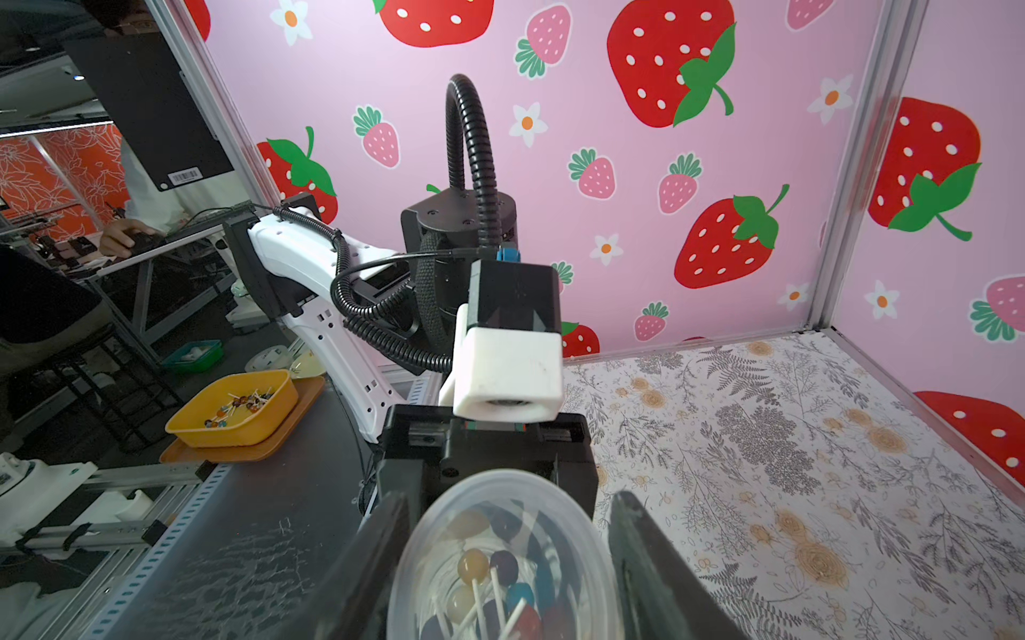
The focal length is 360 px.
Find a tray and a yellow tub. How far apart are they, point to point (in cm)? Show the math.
Tray: at (179, 452), depth ~ 76.7 cm
Yellow tub: at (247, 432), depth ~ 71.5 cm
Gap in the image plane ~ 19.1 cm
Depth gap = 76.7 - 71.5 = 5.2 cm
Straight-line distance = sqrt(gap in the image plane**2 + depth gap**2) = sqrt(19.1**2 + 5.2**2) = 19.8 cm
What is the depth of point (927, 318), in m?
0.54
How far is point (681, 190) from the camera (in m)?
0.64
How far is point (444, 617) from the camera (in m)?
0.09
